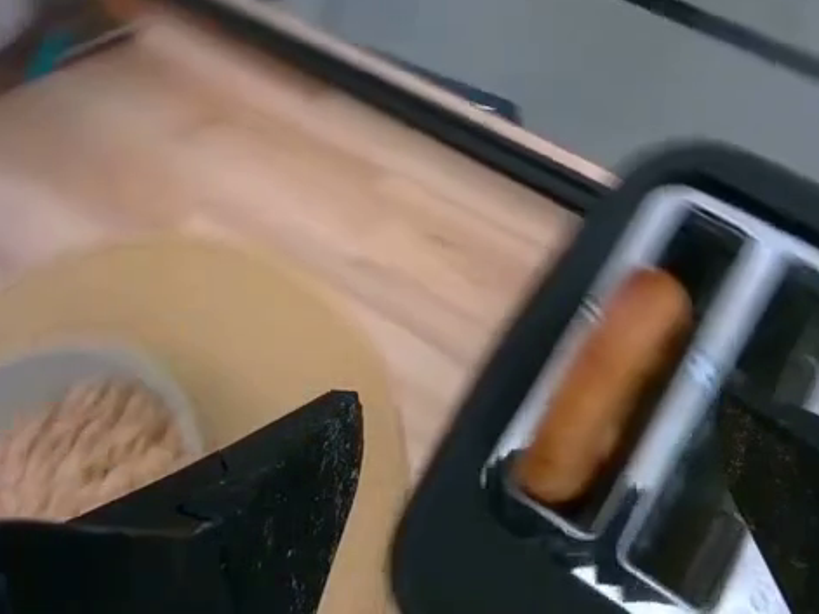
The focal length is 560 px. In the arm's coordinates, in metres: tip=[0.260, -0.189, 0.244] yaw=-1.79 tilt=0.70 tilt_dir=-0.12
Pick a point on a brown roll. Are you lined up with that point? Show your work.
Brown roll: pixel (605, 387)
Spot straight below the gripper: (545, 444)
Gap right in the image ≈ 0.021 m
Gap up in the image ≈ 0.018 m
Image right, in the arm's axes = (cos(yaw), sin(yaw)) = (cos(-1.79), sin(-1.79)) = (-0.217, -0.976)
Image up, in the arm's axes = (-sin(yaw), cos(yaw)) = (0.976, -0.217)
Move = gap right · image right + gap up · image up = 0.021 · (-0.217, -0.976) + 0.018 · (0.976, -0.217) = (0.013, -0.024) m
New position = tip + move = (0.260, -0.189) + (0.013, -0.024) = (0.273, -0.213) m
Length of the move = √(0.013² + (-0.024)²) = 0.027 m
Lined up (within 0.02 m)? 0.027 ≥ 0.02, so no
